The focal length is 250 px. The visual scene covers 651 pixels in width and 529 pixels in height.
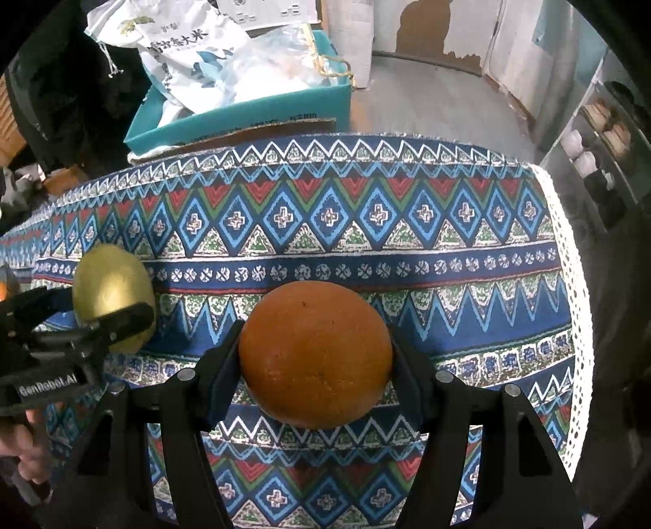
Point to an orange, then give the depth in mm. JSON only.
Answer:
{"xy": [315, 354], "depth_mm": 77}

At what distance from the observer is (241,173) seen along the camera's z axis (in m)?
0.18

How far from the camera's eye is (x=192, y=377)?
0.07 metres

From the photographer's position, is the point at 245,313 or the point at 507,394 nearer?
the point at 507,394

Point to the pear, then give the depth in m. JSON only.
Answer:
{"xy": [109, 289], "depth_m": 0.115}

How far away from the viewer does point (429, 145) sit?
7.08 inches

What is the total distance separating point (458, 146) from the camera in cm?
17.9

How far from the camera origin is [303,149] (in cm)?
18.2

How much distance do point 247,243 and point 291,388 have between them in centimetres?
12.5

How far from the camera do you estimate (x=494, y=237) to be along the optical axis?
162mm

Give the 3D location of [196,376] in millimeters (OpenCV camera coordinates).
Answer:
(-39, 37, 71)

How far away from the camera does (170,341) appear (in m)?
0.16

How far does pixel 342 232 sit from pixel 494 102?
4.505ft

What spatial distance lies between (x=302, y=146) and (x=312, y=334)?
0.510ft

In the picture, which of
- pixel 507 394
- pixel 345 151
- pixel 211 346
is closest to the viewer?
pixel 507 394

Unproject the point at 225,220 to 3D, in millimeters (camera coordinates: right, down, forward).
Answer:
(-69, -33, 182)

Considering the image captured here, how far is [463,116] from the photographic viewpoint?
773mm

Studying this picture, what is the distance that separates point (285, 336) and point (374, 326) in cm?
3.2

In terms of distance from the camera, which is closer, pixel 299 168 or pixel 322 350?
pixel 322 350
